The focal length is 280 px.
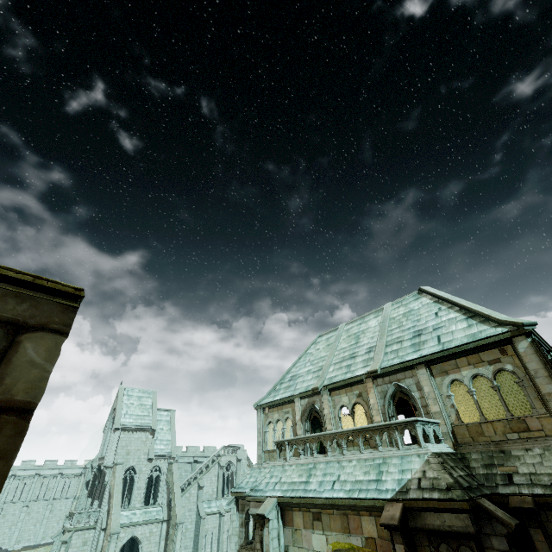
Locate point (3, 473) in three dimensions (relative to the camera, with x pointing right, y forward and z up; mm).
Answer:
(-1257, 1275, -911)

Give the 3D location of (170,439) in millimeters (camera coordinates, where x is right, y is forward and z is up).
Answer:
(-15217, 39750, -23539)

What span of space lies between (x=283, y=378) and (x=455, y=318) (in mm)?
14264

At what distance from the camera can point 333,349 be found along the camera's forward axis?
21469 mm

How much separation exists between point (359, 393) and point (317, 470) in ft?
15.7

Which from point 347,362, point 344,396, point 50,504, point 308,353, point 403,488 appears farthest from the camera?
point 50,504

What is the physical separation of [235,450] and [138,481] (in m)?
15.1

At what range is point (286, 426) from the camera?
20062 millimetres

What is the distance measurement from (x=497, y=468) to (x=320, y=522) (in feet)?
24.9

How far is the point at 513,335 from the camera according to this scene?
38.7 feet

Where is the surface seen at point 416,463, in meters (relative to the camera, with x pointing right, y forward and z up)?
(5.45, 10.73, -7.29)

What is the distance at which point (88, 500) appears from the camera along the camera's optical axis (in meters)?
35.9

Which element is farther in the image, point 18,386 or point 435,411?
point 435,411

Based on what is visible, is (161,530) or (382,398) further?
(161,530)

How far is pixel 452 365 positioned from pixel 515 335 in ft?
9.62

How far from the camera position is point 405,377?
14711 millimetres

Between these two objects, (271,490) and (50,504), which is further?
(50,504)

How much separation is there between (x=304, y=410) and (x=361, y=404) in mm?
4590

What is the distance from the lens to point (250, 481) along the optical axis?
63.5 ft

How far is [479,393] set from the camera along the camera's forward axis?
22.2 metres

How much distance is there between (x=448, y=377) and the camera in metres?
13.3

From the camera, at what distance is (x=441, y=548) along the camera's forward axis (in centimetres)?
901

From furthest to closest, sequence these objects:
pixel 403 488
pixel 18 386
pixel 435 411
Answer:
pixel 435 411, pixel 403 488, pixel 18 386
